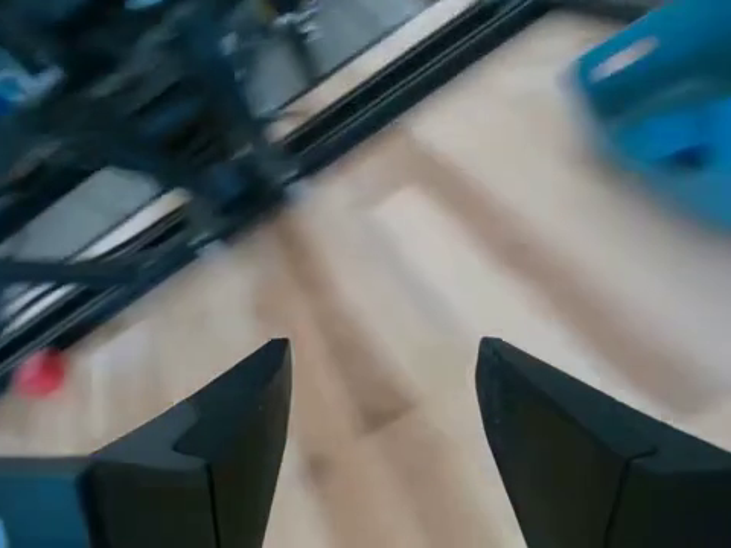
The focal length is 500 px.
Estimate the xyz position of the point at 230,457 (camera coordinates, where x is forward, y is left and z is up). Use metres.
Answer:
(0.065, 0.018, -0.025)

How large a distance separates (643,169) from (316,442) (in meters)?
0.261

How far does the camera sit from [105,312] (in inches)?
20.09

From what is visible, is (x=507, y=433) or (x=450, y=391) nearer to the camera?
(x=507, y=433)

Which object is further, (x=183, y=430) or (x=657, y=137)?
(x=657, y=137)

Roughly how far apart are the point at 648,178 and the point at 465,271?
0.123 meters

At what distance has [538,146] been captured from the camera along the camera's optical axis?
1.306 ft

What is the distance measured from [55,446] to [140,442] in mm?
457

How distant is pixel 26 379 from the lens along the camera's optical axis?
1.532ft

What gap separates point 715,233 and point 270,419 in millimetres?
299

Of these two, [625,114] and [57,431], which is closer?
[625,114]

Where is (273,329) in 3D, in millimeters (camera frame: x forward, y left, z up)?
(395, 75, -45)

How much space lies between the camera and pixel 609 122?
1.179 feet

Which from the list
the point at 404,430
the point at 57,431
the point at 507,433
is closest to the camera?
the point at 507,433

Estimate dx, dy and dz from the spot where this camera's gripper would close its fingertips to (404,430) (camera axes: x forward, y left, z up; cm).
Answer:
(18.1, -1.9, -7.2)

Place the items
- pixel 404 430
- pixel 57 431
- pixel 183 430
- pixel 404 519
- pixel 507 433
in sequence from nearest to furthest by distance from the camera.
pixel 183 430 < pixel 507 433 < pixel 404 519 < pixel 404 430 < pixel 57 431

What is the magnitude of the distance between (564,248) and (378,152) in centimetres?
23.0

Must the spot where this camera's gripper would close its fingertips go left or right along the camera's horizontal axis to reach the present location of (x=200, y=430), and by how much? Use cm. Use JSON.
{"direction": "left", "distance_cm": 2.5}

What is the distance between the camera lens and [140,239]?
0.562 metres

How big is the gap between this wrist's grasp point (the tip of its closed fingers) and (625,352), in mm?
208

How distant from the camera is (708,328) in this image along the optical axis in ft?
0.845

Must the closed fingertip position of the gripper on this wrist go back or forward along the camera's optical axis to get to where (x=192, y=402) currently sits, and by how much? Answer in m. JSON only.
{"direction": "back", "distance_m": 0.038}

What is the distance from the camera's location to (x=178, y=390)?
39.7 centimetres

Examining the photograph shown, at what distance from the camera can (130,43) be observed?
0.256 m

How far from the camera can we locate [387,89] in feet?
1.772

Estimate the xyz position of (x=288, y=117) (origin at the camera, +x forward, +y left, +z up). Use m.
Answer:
(0.617, 0.098, 0.197)

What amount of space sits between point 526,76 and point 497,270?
231mm
